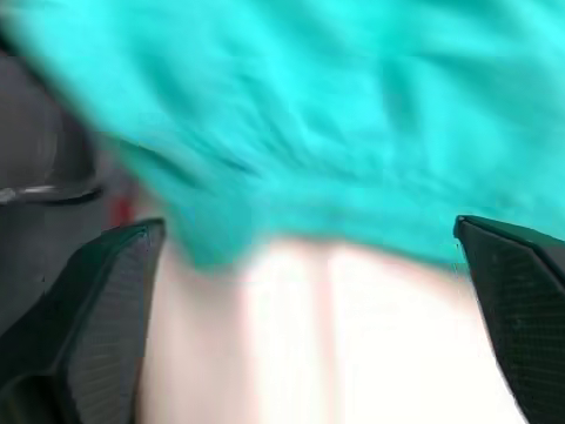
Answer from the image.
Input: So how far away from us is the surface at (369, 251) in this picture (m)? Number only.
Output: 0.19
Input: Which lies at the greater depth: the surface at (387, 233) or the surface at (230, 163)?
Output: surface at (387, 233)
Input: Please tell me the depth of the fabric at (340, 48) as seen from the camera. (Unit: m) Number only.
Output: 0.16
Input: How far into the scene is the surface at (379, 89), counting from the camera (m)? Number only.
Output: 0.17
